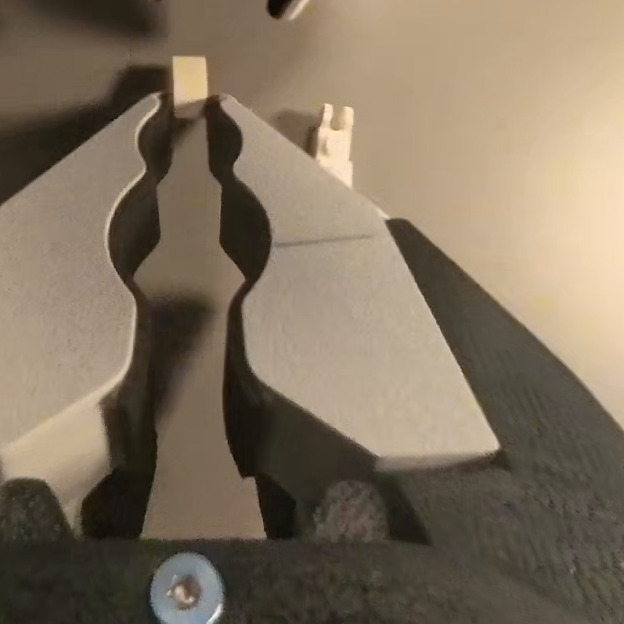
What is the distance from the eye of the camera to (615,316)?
0.593 ft

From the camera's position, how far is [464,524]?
6.9 cm

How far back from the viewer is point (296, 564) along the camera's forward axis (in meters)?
0.059

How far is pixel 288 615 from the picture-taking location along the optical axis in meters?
0.057

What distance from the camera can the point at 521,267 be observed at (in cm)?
17.3

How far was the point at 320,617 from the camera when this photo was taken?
57mm

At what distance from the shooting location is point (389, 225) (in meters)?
0.098

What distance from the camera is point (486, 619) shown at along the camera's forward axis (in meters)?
0.059
